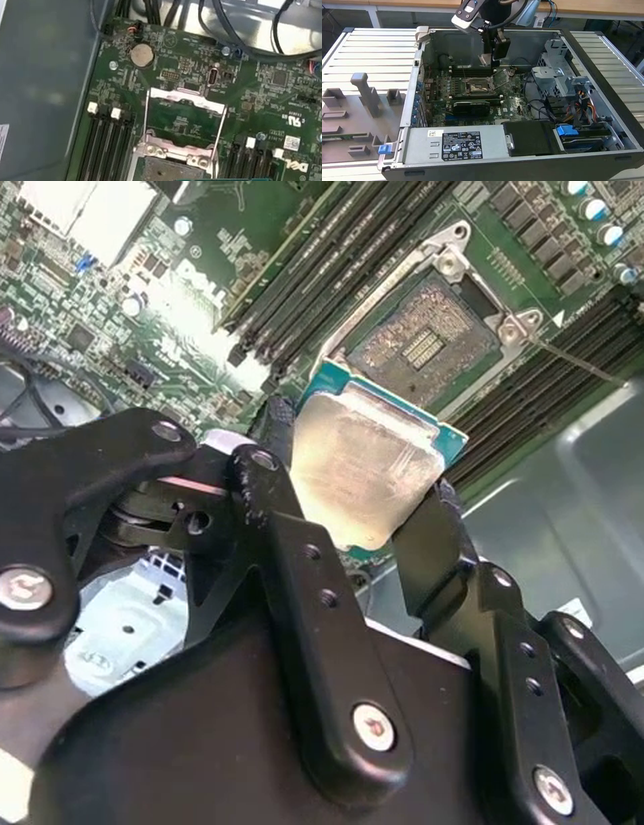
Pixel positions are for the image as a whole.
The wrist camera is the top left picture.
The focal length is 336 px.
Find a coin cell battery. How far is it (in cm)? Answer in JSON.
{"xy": [139, 54], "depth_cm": 29.2}
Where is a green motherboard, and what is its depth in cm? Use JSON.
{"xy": [306, 99], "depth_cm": 29.1}
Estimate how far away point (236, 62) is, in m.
0.297
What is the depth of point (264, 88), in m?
0.295
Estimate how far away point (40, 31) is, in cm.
19.7
